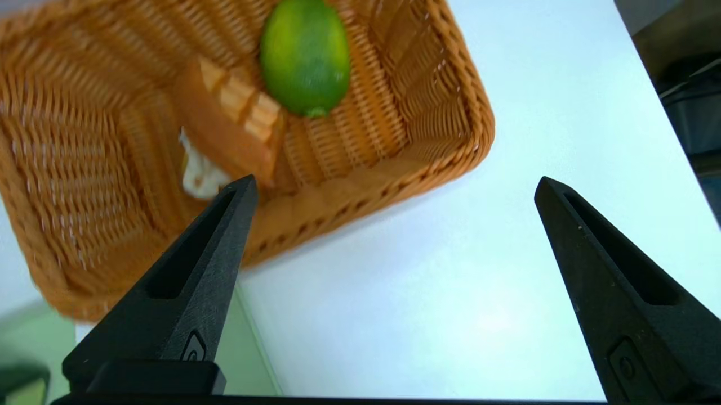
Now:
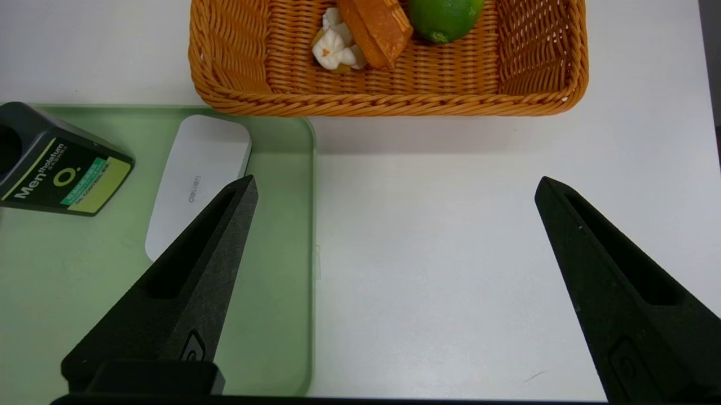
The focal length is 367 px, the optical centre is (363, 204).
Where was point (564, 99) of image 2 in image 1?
[475, 148]
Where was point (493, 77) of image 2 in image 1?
[397, 121]
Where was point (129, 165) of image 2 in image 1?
[43, 380]
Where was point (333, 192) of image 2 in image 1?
[275, 312]
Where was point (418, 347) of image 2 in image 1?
out of view
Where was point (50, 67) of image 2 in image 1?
out of view
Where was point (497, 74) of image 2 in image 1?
[399, 116]
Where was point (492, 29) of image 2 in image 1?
[376, 66]
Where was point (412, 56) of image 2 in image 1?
[301, 132]
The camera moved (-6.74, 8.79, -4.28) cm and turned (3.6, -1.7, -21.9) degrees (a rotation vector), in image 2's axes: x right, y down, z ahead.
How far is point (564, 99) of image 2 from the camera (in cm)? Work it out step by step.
In image 1: (475, 148)
Lens distortion: small
Without the rotation = (475, 148) rotated by (-3.6, 1.7, 21.9) degrees = (495, 218)
Shift in y = 218 − 99 = 119 px
Pixels from centre = 218 − 204 = 14 px
Depth = (focal length × move down − pixels from centre × move ahead) / shift = (367 × 8.79 − 14 × (-4.28)) / 119 = (3225.93 − (-59.92)) / 119 = 3285.85 / 119 = 27.6 cm
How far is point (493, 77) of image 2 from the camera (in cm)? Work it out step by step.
In image 1: (397, 121)
Lens distortion: small
Without the rotation = (397, 121) rotated by (-3.6, 1.7, 21.9) degrees = (431, 165)
Shift in y = 165 − 77 = 88 px
Pixels from centre = 165 − 204 = -39 px
Depth = (focal length × move down − pixels from centre × move ahead) / shift = (367 × 8.79 − (-39) × (-4.28)) / 88 = (3225.93 − 166.92) / 88 = 3059.01 / 88 = 34.8 cm
